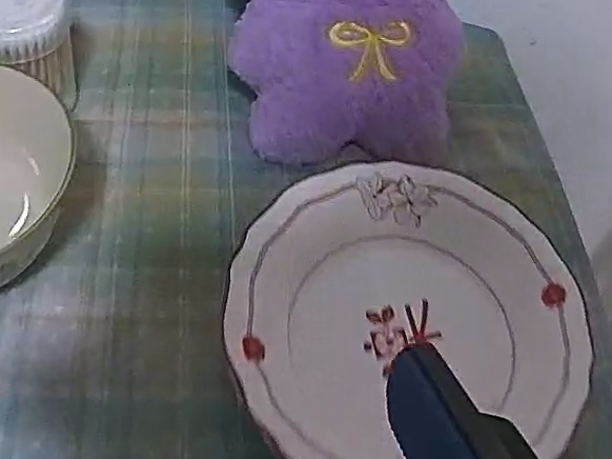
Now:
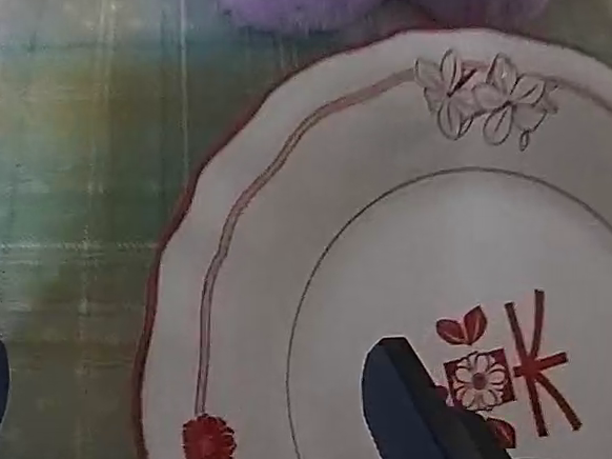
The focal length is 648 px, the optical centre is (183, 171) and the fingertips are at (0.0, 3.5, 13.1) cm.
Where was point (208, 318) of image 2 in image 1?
[252, 299]
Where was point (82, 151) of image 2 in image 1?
[175, 222]
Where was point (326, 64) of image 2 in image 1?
[310, 180]
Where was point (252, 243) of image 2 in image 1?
[272, 267]
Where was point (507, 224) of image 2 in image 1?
[407, 265]
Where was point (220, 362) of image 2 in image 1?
[258, 321]
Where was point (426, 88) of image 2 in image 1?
[361, 193]
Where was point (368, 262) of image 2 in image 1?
[330, 281]
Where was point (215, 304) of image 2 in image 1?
[255, 293]
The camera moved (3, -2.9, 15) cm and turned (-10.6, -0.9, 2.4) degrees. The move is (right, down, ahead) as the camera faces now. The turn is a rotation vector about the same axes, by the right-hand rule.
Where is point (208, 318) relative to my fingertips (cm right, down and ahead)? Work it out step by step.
Same point in image 1: (252, 299)
Lens distortion: small
With the camera's turn undone = (252, 299) rotated by (10.6, 0.9, -2.4) degrees = (264, 174)
Shift in y = 174 - 318 = -144 px
Pixels from centre = 174 - 171 = 3 px
Depth = (focal length * move down - pixels from centre * move ahead) / shift = (648 * (-2.9) - 3 * 15) / (-144) = (-1879.2 - 45) / (-144) = -1924.2 / (-144) = 13.4 cm
Right of the camera = (x - centre x) * depth / focal length = (208 - 183) * 13.4 / 648 = 0.5 cm
Down from the camera = (y - centre y) * depth / focal length = (318 - 171) * 13.4 / 648 = 3.0 cm
Offset = (right, down, depth) - fingertips = (0.5, 3.0, 13.4) - (0.0, 3.5, 13.1) = (0.5, -0.5, 0.3) cm
Between the fingers? yes
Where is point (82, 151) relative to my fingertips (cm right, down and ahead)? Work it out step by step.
Same point in image 1: (175, 222)
Lens distortion: small
With the camera's turn undone = (175, 222) rotated by (10.6, 0.9, -2.4) degrees = (185, 102)
Shift in x = 185 - 82 = 103 px
Pixels from centre = 185 - 183 = 2 px
Depth = (focal length * move right - pixels from centre * move ahead) / shift = (648 * 3 - 2 * 15) / 103 = (1944 - 30) / 103 = 1914 / 103 = 18.6 cm
Right of the camera = (x - centre x) * depth / focal length = (82 - 183) * 18.6 / 648 = -2.9 cm
Down from the camera = (y - centre y) * depth / focal length = (151 - 171) * 18.6 / 648 = -0.6 cm
Offset = (right, down, depth) - fingertips = (-2.9, -0.6, 18.6) - (0.0, 3.5, 13.1) = (-2.9, -4.1, 5.5) cm
Between the fingers? no
